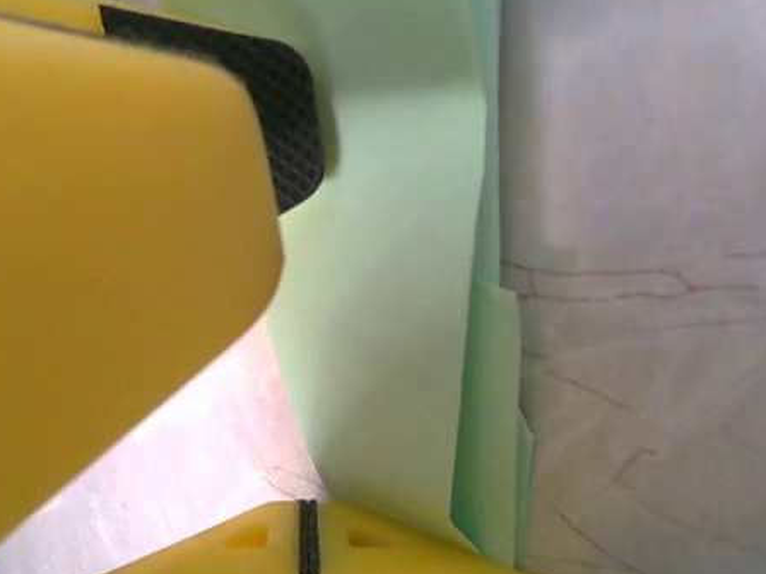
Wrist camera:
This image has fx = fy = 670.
tool-frame move to the paper at (394, 214): 0.008 m right / 0.049 m up / 0.003 m back
